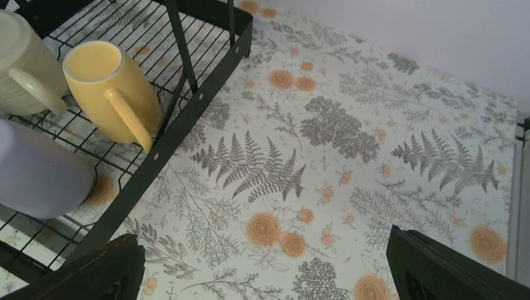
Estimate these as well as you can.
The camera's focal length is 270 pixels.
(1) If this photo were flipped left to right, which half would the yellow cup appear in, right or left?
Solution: right
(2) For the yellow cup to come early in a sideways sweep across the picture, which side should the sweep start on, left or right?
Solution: left
